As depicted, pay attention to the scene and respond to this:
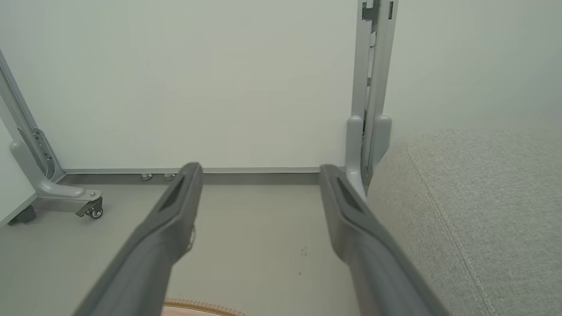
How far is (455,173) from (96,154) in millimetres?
954

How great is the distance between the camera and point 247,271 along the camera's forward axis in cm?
67.4

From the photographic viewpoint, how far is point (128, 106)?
0.798m

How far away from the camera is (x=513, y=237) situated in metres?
0.293

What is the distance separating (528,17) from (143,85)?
89.9cm

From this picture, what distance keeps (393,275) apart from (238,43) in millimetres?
705

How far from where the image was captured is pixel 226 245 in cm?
74.0

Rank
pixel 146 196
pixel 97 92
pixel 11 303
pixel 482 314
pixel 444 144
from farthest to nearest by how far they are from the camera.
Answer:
pixel 146 196 → pixel 97 92 → pixel 11 303 → pixel 444 144 → pixel 482 314

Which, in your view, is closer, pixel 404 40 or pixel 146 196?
pixel 404 40

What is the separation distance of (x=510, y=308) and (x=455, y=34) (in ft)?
1.972

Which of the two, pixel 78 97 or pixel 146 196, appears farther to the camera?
pixel 146 196

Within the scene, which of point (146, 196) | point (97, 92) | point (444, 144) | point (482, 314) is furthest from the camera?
point (146, 196)

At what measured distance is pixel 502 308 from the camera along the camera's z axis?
0.251 meters

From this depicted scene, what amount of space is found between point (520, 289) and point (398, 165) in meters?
0.228

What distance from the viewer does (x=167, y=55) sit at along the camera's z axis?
718mm

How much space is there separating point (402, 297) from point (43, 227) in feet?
3.529

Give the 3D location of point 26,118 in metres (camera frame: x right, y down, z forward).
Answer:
(-0.779, -0.119, 0.814)

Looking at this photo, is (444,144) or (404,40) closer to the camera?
(444,144)

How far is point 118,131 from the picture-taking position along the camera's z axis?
2.768 ft

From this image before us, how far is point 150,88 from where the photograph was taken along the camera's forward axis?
767 mm

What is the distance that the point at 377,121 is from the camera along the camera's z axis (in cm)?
77.1

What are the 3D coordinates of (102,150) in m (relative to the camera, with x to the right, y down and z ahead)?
(-0.567, -0.022, 0.884)

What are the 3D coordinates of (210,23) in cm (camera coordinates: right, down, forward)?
(-16.6, -31.9, 67.4)
